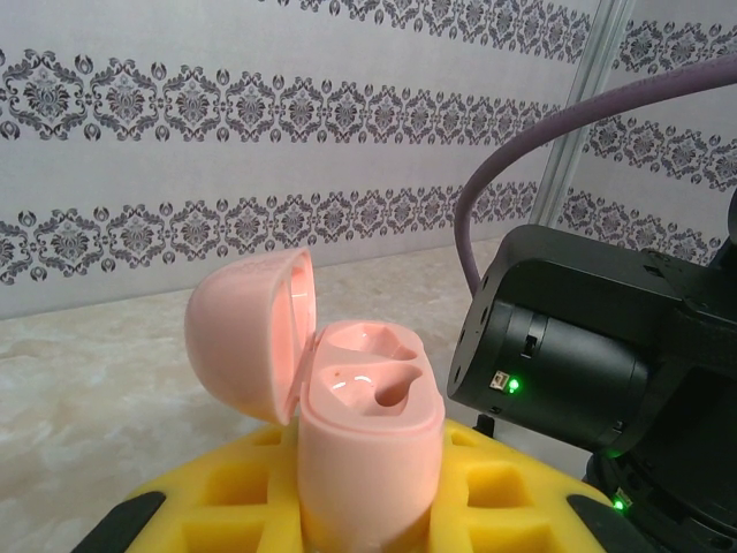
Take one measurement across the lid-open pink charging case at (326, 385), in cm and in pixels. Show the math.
True span ≈ 4.8 cm
Opposite edges: (242, 260), (424, 529)
Apparent span = √((424 − 242)² + (529 − 260)²) = 325 px
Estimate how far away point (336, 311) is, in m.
0.527
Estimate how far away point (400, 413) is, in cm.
6.7
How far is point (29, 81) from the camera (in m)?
0.363
